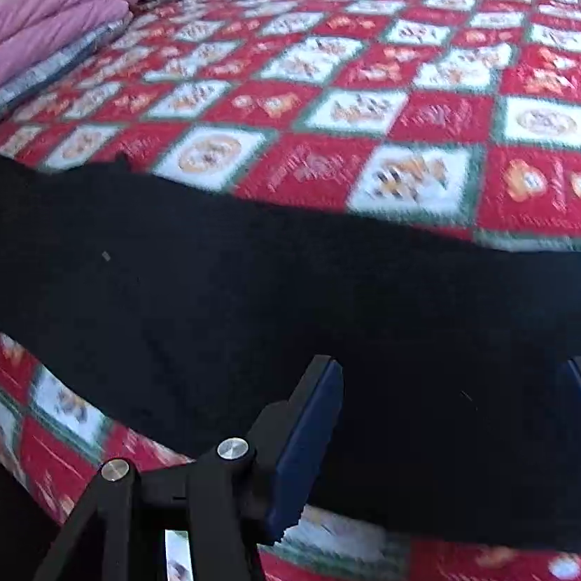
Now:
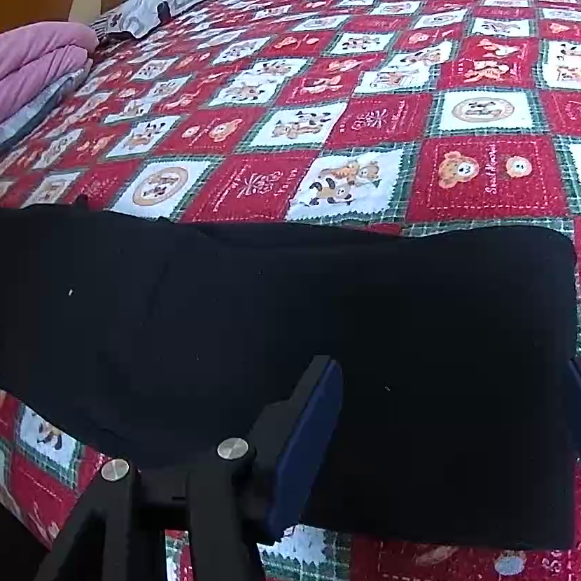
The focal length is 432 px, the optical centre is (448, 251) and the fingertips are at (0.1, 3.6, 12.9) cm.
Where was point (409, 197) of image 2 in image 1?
[480, 203]
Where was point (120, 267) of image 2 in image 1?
[167, 236]
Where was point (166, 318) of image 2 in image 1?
[219, 297]
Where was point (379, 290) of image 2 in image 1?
[458, 296]
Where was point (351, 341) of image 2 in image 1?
[409, 345]
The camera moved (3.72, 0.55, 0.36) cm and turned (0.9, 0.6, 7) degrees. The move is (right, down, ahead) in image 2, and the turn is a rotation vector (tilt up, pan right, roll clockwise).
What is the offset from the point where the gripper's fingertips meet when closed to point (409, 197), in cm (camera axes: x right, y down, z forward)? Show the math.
In image 1: (480, 203)
Lens distortion: small
Corrected for the turn = (480, 203) rotated by (-0.9, -0.6, -7) degrees = (470, 207)
Shift in x = 470 - 409 = 61 px
Pixels from centre = 470 - 448 = 22 px
Depth = (focal length * move right - pixels from centre * move ahead) / shift = (432 * 3.72 - 22 * 0.36) / 61 = (1607.04 - 7.92) / 61 = 1599.12 / 61 = 26.2 cm
Right of the camera = (x - centre x) * depth / focal length = (409 - 448) * 26.2 / 432 = -2.4 cm
Down from the camera = (y - centre y) * depth / focal length = (197 - 251) * 26.2 / 432 = -3.3 cm
From the fingertips = (right, down, depth) - fingertips = (-2.4, -3.3, 26.2) - (0.1, 3.6, 12.9) = (-2.5, -6.9, 13.3) cm
Is that point where the fingertips would close? no
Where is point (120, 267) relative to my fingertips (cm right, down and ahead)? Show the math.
In image 1: (167, 236)
Lens distortion: too large to triangulate
Depth ≈ 22.2 cm
Right of the camera ≈ -21.4 cm
Down from the camera ≈ 1.0 cm
From the fingertips = (right, down, depth) - fingertips = (-21.4, 1.0, 22.2) - (0.1, 3.6, 12.9) = (-21.5, -2.6, 9.3) cm
Is that point where the fingertips would close? no
